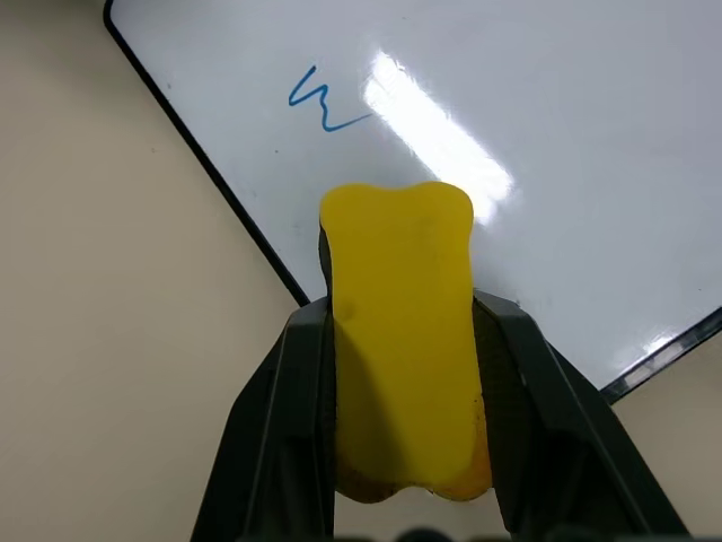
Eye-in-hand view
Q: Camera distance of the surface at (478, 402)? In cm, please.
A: ~8.2 centimeters
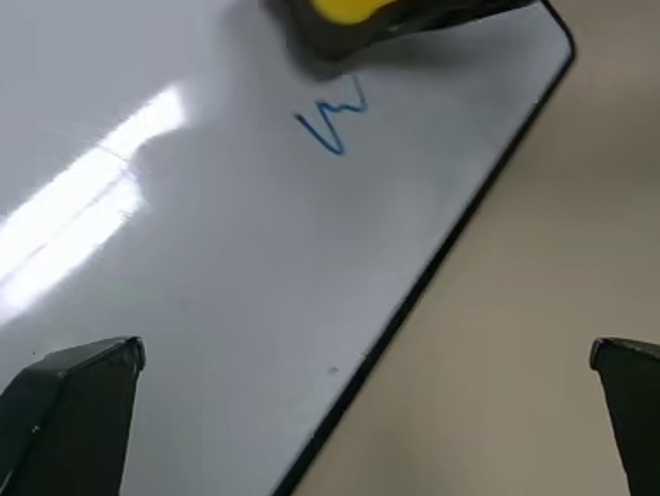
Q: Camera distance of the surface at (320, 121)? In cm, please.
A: ~21.0 centimeters
